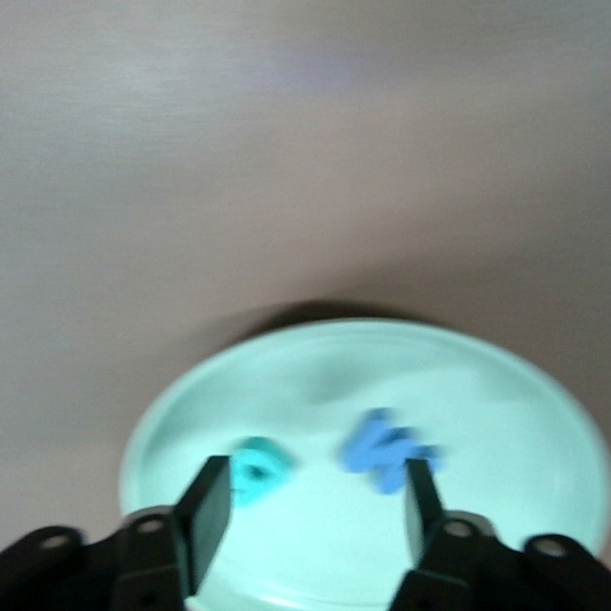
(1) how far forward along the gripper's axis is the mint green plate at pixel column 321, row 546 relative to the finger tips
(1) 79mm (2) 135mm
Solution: (1) 79mm
